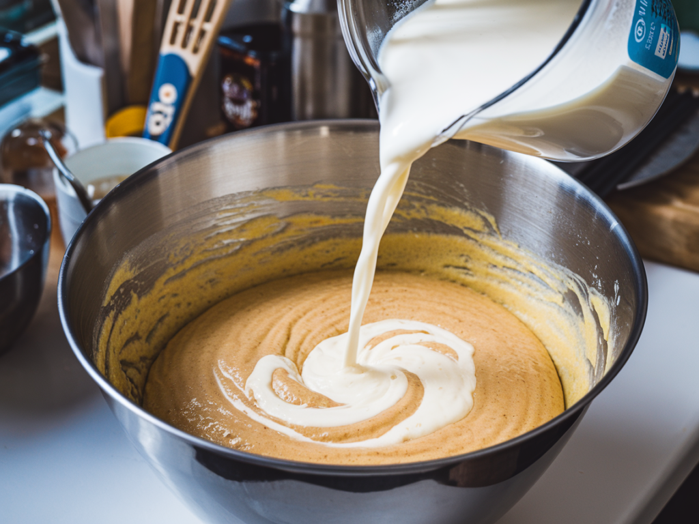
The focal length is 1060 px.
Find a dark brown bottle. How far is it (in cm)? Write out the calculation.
Position in the image: (252, 77)
Edges: (252, 25), (254, 125)
Apparent span = sqrt((254 - 252)^2 + (125 - 25)^2) = 100 px
Physical span: about 7.2 cm
Distance = focal length * physical span / apparent span = 1060 * 7.2 / 100 = 76.3 cm
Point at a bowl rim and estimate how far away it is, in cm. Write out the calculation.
Position in the image: (326, 467)
Edges: (62, 320), (641, 328)
Apparent span = sqrt((641 - 62)^2 + (328 - 320)^2) = 579 px
Physical span: about 25.2 cm
Distance = focal length * physical span / apparent span = 1060 * 25.2 / 579 = 46.1 cm
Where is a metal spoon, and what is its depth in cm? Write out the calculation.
Position in the image: (66, 172)
Edges: (39, 131), (91, 210)
Apparent span = sqrt((91 - 39)^2 + (210 - 131)^2) = 95 px
Physical span: about 5.6 cm
Distance = focal length * physical span / apparent span = 1060 * 5.6 / 95 = 62.5 cm
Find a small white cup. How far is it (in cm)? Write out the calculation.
Position in the image: (100, 169)
Edges: (59, 207), (145, 138)
Apparent span = sqrt((145 - 59)^2 + (207 - 138)^2) = 110 px
Physical span: about 7.3 cm
Distance = focal length * physical span / apparent span = 1060 * 7.3 / 110 = 70.3 cm
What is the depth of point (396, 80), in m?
0.561
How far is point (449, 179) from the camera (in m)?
0.664
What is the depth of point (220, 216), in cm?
65.8
